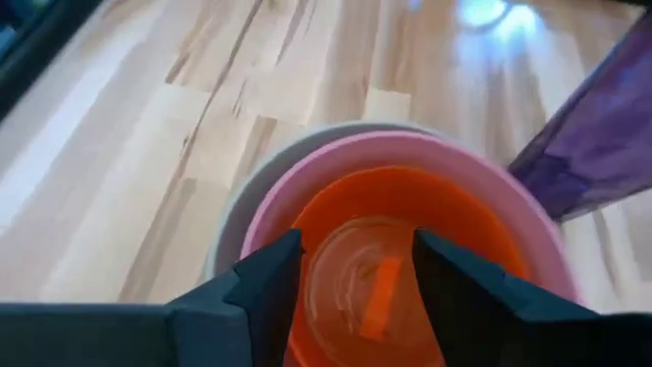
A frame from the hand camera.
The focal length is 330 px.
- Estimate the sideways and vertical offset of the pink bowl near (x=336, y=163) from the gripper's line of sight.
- left 0.6 cm and up 0.7 cm
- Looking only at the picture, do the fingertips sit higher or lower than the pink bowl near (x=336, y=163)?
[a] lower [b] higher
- [a]
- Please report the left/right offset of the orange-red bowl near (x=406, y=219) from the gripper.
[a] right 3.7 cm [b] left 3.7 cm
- [a]
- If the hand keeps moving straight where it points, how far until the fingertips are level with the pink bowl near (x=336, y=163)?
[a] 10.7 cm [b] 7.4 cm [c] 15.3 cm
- [b]
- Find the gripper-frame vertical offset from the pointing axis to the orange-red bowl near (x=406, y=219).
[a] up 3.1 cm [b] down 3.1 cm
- [b]
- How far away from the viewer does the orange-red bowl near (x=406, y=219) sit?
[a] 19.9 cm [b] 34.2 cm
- [a]
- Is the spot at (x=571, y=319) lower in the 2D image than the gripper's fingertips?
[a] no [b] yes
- [b]
